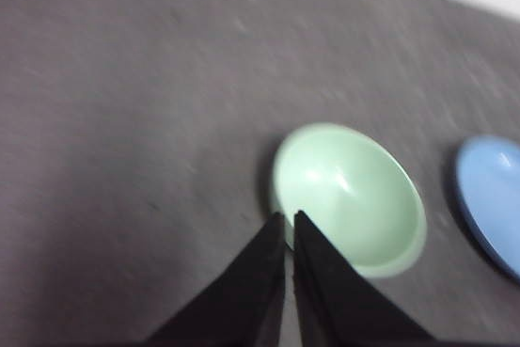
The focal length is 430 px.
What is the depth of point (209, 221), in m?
0.343
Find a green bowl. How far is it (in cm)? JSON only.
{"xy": [334, 173], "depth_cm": 40.6}
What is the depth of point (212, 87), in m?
0.435
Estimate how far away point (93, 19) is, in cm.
42.8
